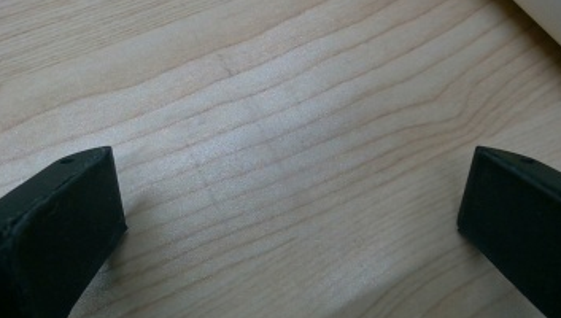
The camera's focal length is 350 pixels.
In this image, the depth of the spot at pixel (51, 209) is roughly 6.0 cm.
The vector from the spot at pixel (51, 209) to the spot at pixel (558, 107) has a length of 14.7 cm.
From the spot at pixel (309, 212) to the spot at pixel (412, 31) it is 7.8 cm.
The distance separating the spot at pixel (339, 16) and the spot at pixel (135, 126) is roughly 8.1 cm.
Of the spot at pixel (309, 212) and the spot at pixel (412, 31), the one in front from the camera's view is the spot at pixel (309, 212).
